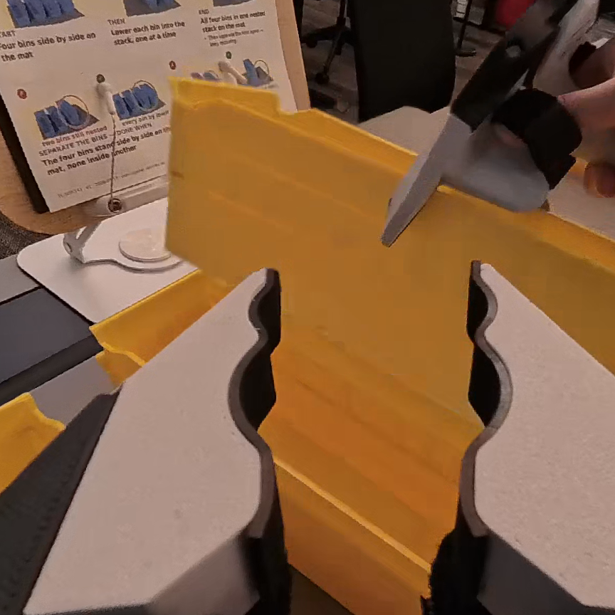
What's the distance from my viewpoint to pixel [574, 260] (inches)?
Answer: 9.3 in.
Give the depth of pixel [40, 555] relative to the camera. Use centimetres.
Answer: 7.2 cm.
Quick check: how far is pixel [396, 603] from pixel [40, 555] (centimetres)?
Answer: 30.5 cm.
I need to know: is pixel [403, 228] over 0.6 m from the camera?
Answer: No.
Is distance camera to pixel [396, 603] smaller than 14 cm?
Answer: No.
